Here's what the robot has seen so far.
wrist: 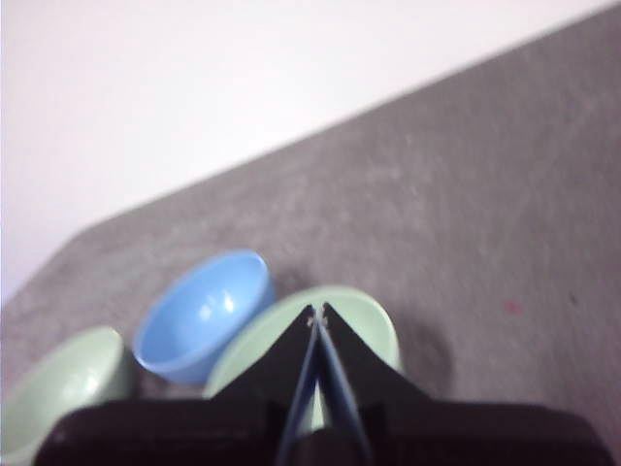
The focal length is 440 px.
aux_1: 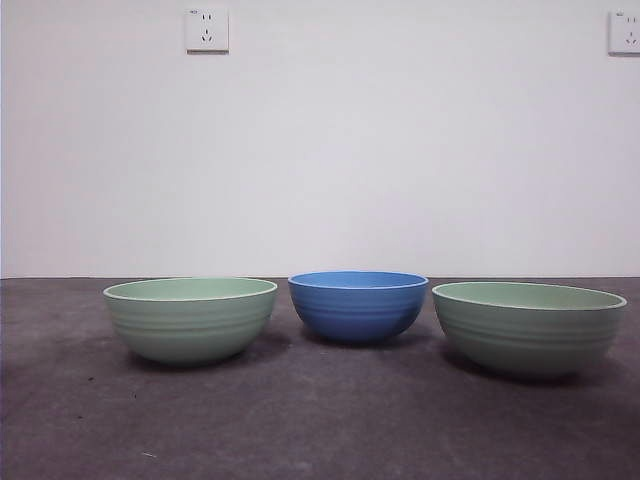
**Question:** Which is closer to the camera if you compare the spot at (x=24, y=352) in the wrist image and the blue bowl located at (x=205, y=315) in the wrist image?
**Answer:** The blue bowl located at (x=205, y=315) in the wrist image.

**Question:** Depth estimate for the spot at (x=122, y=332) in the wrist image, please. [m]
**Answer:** 0.552 m.

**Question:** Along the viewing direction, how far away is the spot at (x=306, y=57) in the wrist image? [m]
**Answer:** 0.737 m.

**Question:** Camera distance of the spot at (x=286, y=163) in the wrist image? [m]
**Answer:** 0.763 m.

